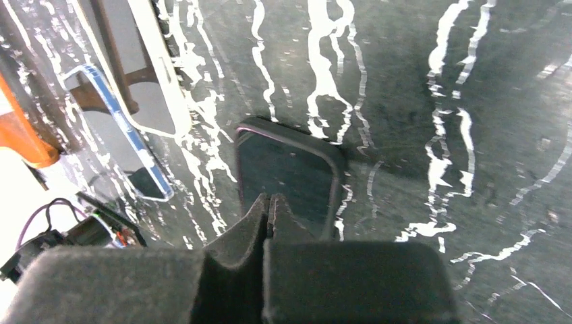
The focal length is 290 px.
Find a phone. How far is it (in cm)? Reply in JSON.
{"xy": [291, 165], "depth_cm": 18.0}
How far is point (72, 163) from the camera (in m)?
0.479
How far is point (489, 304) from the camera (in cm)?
16.6
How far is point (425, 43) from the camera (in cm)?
11.4
